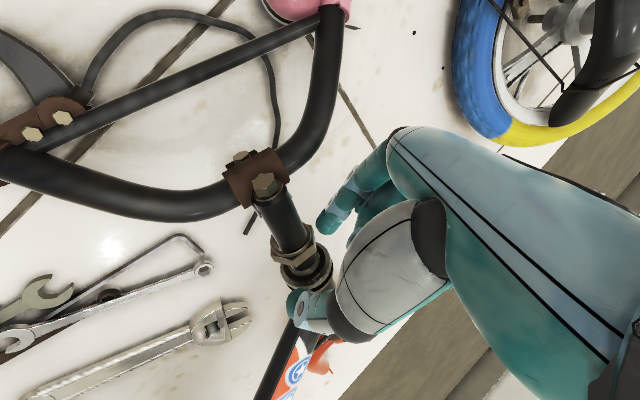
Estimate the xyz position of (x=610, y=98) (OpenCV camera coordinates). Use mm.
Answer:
(366, -128, 337)

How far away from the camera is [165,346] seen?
26.0 cm

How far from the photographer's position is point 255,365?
36.1 cm

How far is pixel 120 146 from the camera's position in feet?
0.589

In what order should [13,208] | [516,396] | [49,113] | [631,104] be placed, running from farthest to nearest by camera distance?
[516,396], [631,104], [13,208], [49,113]

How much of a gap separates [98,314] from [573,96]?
493mm

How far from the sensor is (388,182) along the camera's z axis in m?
0.174

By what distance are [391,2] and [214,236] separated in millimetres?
261

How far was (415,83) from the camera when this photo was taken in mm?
291

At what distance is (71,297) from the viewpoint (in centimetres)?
20.1

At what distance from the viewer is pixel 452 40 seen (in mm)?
285

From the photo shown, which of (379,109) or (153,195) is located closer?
(153,195)

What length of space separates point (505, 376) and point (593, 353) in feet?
4.763

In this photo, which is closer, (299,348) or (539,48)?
(299,348)

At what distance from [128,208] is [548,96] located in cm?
61.4

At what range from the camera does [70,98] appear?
0.132 metres

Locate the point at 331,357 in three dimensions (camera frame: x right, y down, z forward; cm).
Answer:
(2.0, 27.2, 46.2)

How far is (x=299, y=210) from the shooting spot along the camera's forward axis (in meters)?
0.284

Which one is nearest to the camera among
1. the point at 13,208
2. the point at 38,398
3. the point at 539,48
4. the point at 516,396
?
the point at 13,208

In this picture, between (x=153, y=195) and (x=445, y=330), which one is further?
(x=445, y=330)

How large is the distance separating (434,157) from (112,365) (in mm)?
313

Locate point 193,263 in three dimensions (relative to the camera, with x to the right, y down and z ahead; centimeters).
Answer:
(-11.6, 5.8, 24.6)

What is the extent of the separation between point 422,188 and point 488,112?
11.01 inches
